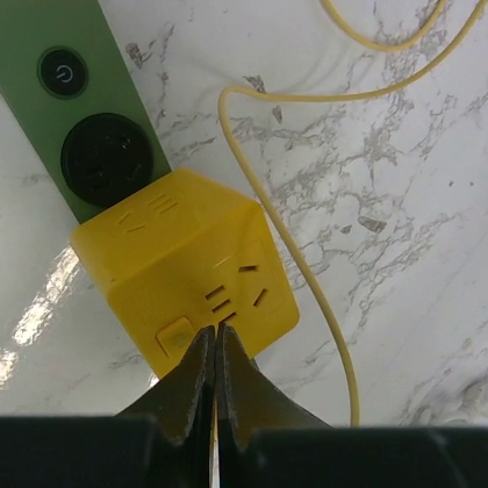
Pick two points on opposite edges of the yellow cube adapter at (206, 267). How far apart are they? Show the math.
True span ≈ 5.7 cm
Edges: (118, 319), (269, 231)
Span in the image = sqrt((269 - 118)^2 + (319 - 231)^2) = 175 px
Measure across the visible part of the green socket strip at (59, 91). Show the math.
True span ≈ 4.4 cm
Edges: (17, 116), (121, 56)
Span in the image = sqrt((121 - 17)^2 + (116 - 56)^2) = 120 px
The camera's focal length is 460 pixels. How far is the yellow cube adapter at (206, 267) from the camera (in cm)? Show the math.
Distance = focal length * true span / span in the image = 460 * 5.7 / 175 = 15.0 cm
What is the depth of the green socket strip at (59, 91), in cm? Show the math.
Distance = focal length * true span / span in the image = 460 * 4.4 / 120 = 16.9 cm
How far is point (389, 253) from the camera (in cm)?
32.0
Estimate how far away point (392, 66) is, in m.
0.26
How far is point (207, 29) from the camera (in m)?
0.21
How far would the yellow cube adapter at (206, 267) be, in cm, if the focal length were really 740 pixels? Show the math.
Distance = focal length * true span / span in the image = 740 * 5.7 / 175 = 24.1 cm
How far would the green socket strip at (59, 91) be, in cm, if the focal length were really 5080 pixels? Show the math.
Distance = focal length * true span / span in the image = 5080 * 4.4 / 120 = 186.3 cm
